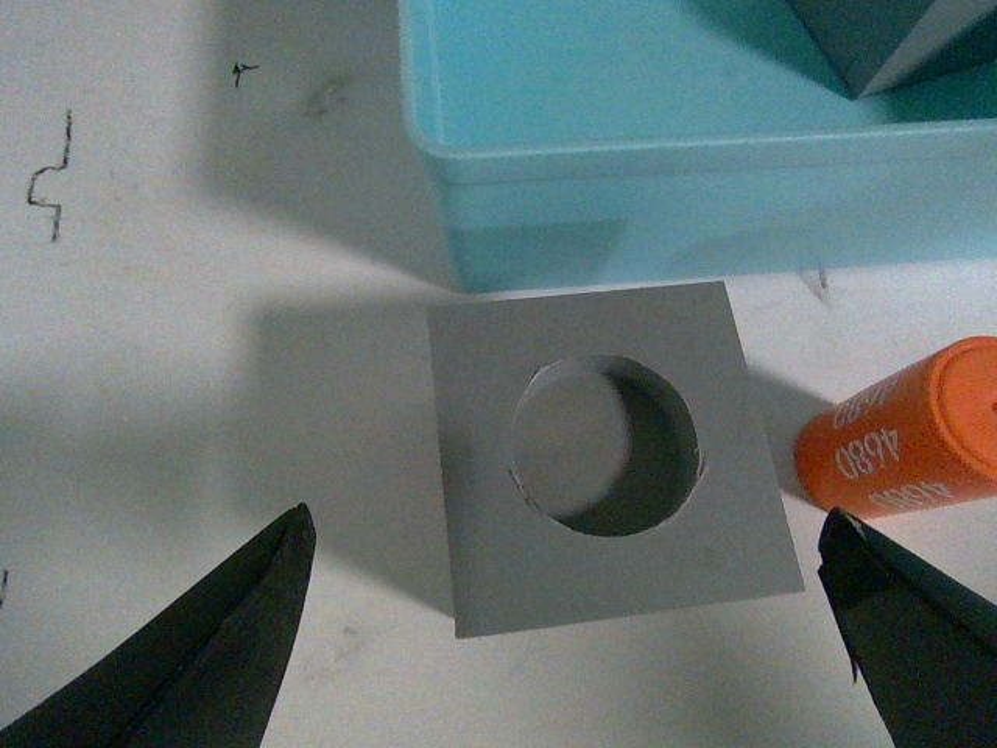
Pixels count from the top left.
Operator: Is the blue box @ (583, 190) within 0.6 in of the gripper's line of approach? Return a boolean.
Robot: false
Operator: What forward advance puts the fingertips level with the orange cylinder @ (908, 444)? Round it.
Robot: about 7 cm
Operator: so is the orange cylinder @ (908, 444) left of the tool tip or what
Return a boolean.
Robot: false
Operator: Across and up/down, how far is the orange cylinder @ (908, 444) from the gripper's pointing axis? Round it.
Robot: right 11 cm, then down 4 cm
